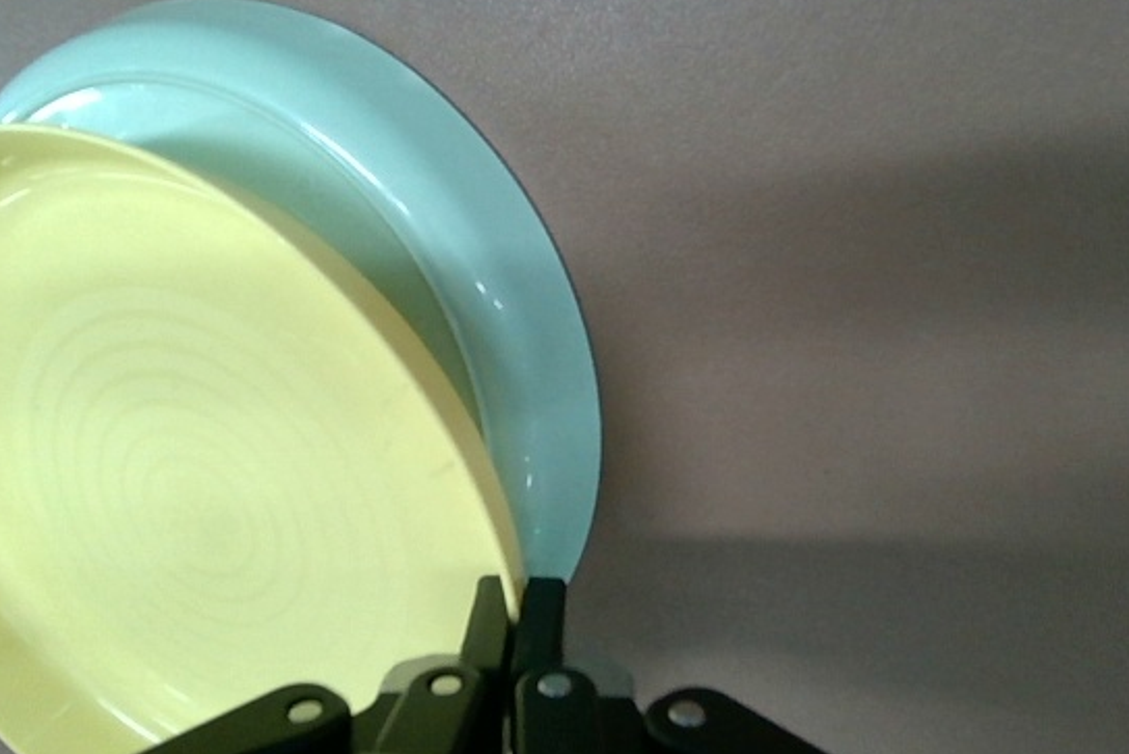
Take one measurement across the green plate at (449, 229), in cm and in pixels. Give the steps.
Actual size: about 13.5 cm
Edges: (110, 23), (601, 430)
Size in the image = sqrt((601 - 110)^2 + (430 - 23)^2) = 638 px
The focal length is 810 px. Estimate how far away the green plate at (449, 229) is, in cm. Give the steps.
Depth = focal length * actual size / size in the image = 810 * 13.5 / 638 = 17.1 cm
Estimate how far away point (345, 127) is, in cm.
15.6
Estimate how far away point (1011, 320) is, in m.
0.14
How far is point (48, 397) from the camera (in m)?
0.19
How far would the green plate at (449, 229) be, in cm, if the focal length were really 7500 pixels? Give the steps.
Depth = focal length * actual size / size in the image = 7500 * 13.5 / 638 = 158.7 cm
